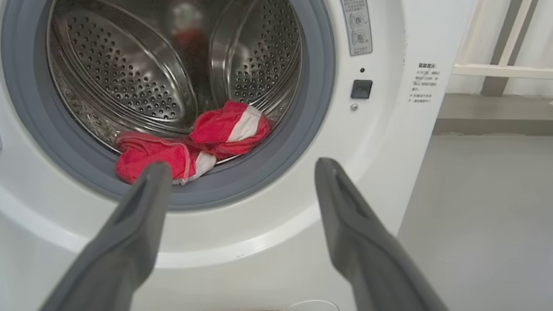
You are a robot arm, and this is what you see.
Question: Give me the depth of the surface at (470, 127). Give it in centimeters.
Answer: 133.7 centimeters.

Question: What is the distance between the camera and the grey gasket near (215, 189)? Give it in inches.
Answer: 17.1 inches.

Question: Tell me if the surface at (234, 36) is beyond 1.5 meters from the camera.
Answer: No.

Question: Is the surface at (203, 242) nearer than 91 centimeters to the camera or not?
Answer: Yes.

